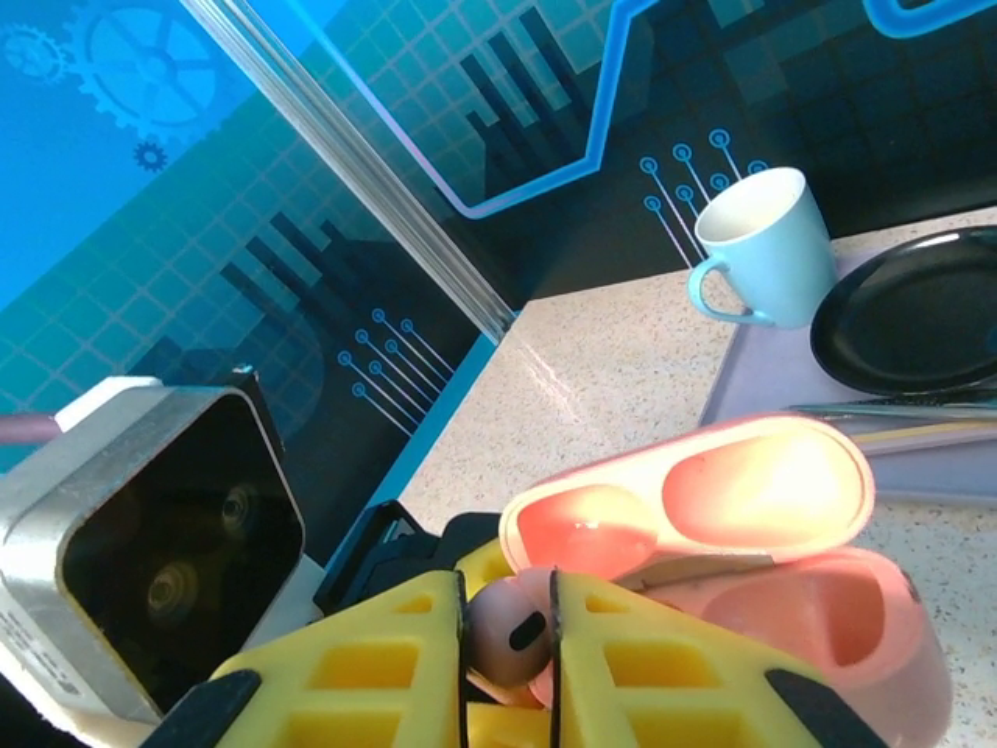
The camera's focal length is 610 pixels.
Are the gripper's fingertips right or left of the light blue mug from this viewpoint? Left
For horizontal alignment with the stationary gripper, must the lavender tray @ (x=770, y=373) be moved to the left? Yes
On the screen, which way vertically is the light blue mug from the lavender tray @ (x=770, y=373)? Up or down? Up
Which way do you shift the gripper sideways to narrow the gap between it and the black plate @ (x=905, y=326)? Right
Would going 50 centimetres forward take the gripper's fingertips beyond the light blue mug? Yes
